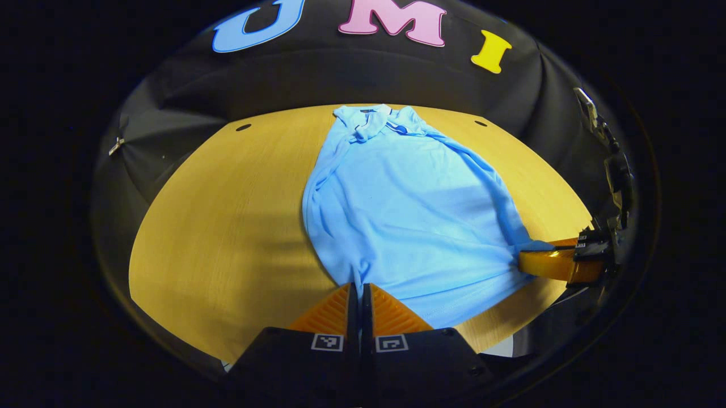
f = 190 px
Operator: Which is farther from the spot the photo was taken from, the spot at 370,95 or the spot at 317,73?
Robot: The spot at 370,95 is deeper.
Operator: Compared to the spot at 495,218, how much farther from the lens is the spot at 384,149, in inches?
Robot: I'd say 4 in.
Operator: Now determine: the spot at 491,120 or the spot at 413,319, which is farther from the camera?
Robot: The spot at 491,120 is deeper.
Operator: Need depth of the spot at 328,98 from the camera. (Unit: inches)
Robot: Close to 20 in.
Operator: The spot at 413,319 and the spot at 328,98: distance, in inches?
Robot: Around 26 in, point to point.
